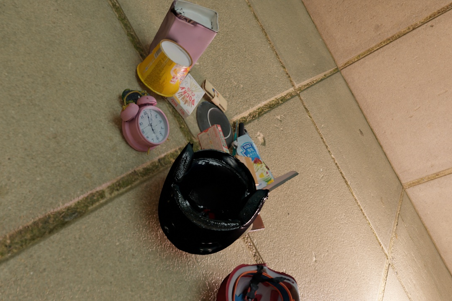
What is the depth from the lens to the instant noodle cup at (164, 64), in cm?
109.4
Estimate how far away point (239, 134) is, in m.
1.328
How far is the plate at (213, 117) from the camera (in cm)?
127.5
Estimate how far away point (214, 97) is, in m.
1.312
